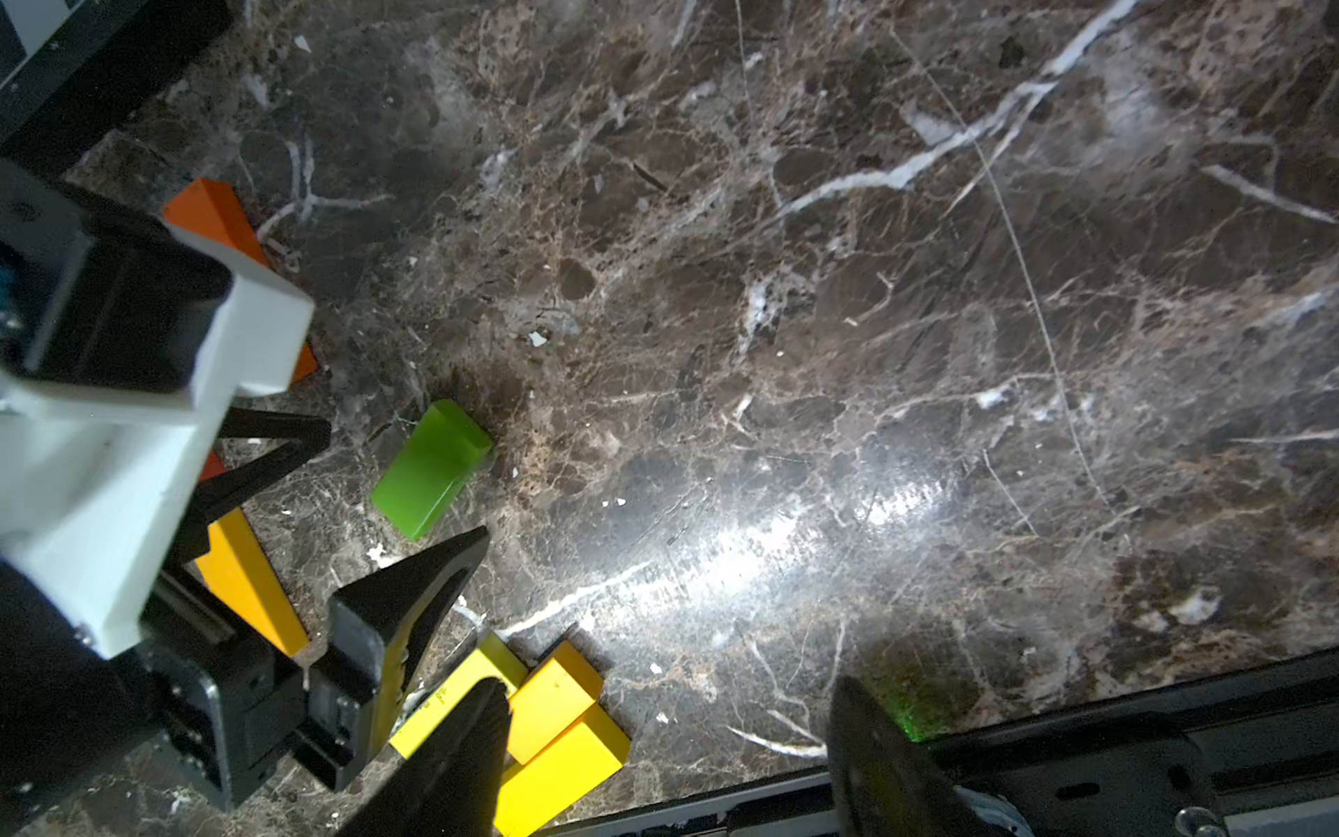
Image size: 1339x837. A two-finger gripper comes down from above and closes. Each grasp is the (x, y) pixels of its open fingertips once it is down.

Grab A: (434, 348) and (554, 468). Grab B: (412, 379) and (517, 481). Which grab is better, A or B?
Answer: B

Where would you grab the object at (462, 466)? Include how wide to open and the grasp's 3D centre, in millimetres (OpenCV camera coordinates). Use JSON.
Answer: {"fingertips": [[400, 429], [481, 506]], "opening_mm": 53, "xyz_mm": [-109, 19, 229]}

